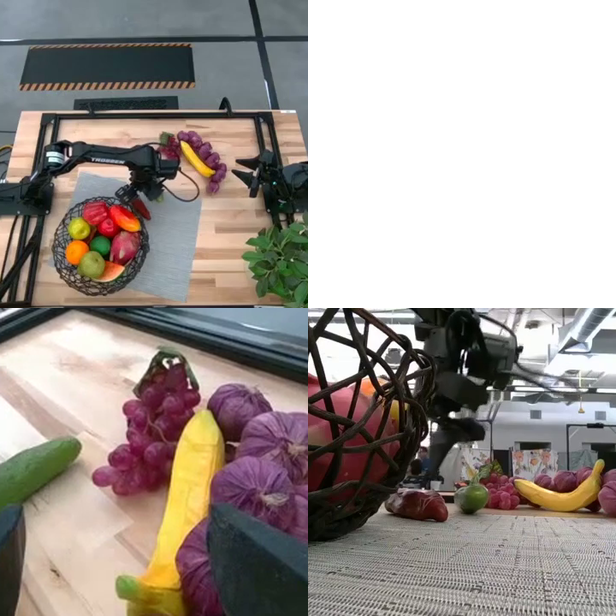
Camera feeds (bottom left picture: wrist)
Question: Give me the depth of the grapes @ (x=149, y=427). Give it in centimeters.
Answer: The grapes @ (x=149, y=427) sits about 36.7 cm away.

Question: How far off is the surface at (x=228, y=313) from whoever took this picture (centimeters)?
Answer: Close to 275.2 cm.

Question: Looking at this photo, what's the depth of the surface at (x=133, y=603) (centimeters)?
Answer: 22.5 cm or so.

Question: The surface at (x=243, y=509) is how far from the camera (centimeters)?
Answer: About 24.9 cm.

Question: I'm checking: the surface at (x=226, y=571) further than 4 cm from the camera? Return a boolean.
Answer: True

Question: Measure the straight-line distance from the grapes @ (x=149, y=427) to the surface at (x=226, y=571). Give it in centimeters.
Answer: It comes to 27.5 cm.

